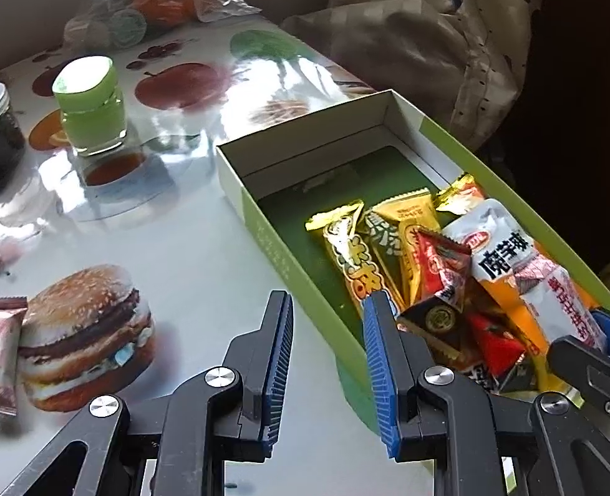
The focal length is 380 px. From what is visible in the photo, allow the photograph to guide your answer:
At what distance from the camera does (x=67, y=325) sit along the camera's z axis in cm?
19.0

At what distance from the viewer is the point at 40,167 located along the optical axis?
25.8 cm

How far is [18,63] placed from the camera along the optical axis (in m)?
0.361

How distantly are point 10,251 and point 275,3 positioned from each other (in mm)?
584

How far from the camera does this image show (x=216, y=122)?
0.976 ft

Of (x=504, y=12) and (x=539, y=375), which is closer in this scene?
(x=539, y=375)

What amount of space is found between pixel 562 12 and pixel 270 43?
64.7 cm

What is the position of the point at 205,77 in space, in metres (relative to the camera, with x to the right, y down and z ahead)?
(-0.098, -0.162, 0.336)

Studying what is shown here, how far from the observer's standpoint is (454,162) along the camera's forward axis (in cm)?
25.4

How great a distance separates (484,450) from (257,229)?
0.176 metres

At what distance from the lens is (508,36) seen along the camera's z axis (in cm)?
48.5

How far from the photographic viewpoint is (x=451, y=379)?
0.257 feet

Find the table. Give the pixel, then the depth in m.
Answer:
(201, 254), 0.226 m

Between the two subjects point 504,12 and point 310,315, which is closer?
point 310,315

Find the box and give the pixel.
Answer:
(265, 217)

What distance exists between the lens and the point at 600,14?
49.9cm

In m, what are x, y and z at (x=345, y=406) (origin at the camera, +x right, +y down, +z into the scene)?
(0.020, 0.080, 0.181)

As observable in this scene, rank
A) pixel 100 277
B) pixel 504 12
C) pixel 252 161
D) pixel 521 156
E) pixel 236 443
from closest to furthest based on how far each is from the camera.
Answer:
pixel 236 443 → pixel 100 277 → pixel 252 161 → pixel 504 12 → pixel 521 156

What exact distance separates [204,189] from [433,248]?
0.155 meters
